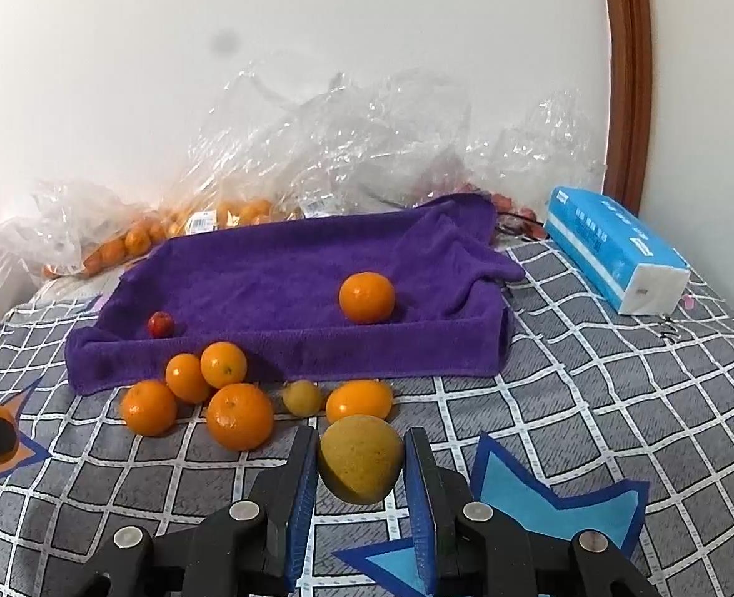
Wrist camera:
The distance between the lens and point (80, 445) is 0.210 metres.
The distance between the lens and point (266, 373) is 0.257 metres.
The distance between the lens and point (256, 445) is 0.209 metres.
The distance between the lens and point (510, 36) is 0.447 metres.
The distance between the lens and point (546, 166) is 0.464 metres.
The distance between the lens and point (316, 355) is 0.251 metres.
